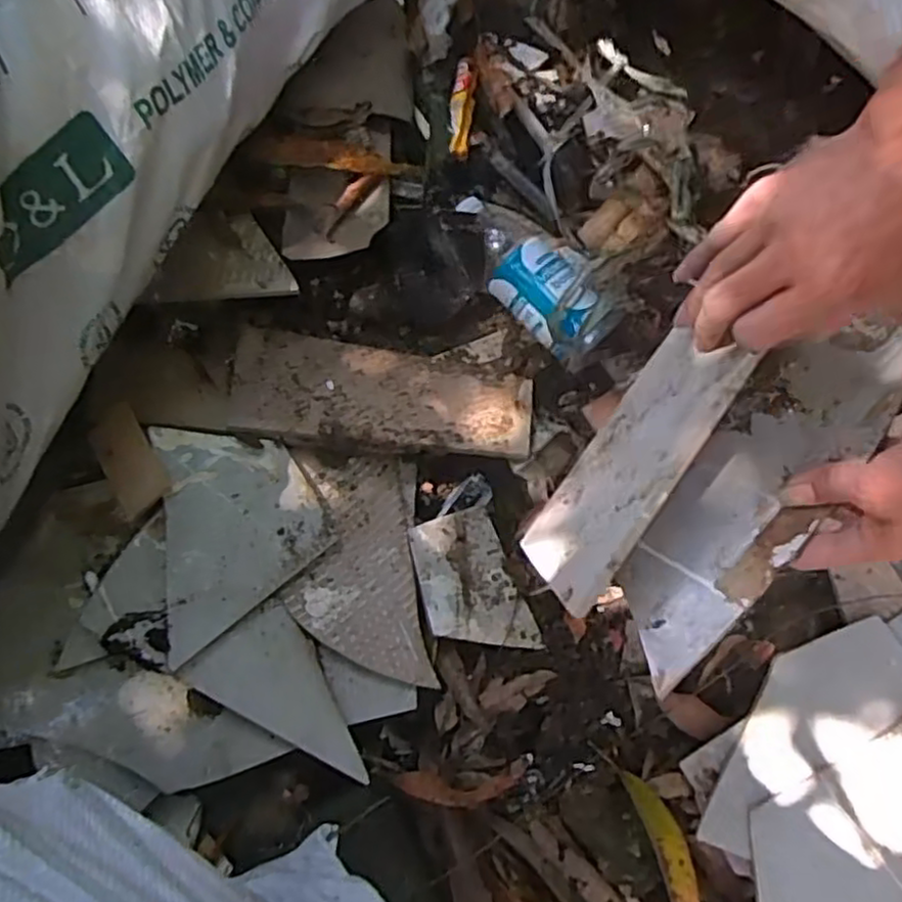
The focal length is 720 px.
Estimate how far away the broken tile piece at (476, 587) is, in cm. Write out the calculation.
Opposite edges: (473, 506), (526, 649)
Actual size ~ 14.8 cm
Apparent size = sqrt((526 - 473)**2 + (649 - 506)**2) = 153 px
Depth = focal length * actual size / apparent size = 720 * 14.8 / 153 = 69.6 cm
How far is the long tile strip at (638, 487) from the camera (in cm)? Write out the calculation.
Opposite edges: (729, 345), (559, 600)
Actual size ~ 20.8 cm
Apparent size = sqrt((729 - 559)**2 + (600 - 345)**2) = 306 px
Depth = focal length * actual size / apparent size = 720 * 20.8 / 306 = 48.9 cm
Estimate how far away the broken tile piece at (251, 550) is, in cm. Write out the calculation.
Opposite edges: (172, 429), (174, 671)
Actual size ~ 21.4 cm
Apparent size = sqrt((174 - 172)**2 + (671 - 429)**2) = 242 px
Depth = focal length * actual size / apparent size = 720 * 21.4 / 242 = 63.7 cm
